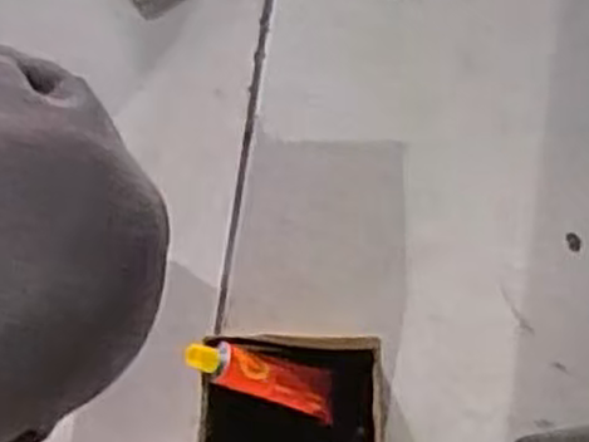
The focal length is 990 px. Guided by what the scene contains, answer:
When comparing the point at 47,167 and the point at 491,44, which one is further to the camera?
the point at 491,44

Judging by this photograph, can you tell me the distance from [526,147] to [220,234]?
19.2 cm

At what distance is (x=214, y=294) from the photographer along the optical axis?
587mm

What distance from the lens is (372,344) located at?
0.502m

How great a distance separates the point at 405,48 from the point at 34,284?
1.364ft

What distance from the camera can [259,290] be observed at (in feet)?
1.927

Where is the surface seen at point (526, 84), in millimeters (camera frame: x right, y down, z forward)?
(142, -83, 607)

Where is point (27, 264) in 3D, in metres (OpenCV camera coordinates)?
(-0.064, 0.010, 0.240)

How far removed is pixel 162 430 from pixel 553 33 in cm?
33.4

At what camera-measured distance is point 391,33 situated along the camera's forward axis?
2.035ft

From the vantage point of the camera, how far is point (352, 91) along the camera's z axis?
0.610 meters

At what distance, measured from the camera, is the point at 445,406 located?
563mm

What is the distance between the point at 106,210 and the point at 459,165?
0.369 metres

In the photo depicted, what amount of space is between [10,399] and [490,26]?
445 mm

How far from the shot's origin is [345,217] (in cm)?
59.6

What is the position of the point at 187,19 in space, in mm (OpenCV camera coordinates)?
(-66, -126, 626)

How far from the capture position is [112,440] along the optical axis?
56.4cm

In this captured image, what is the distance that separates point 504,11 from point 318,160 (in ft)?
0.487

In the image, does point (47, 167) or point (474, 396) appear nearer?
point (47, 167)

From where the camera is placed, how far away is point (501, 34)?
612mm
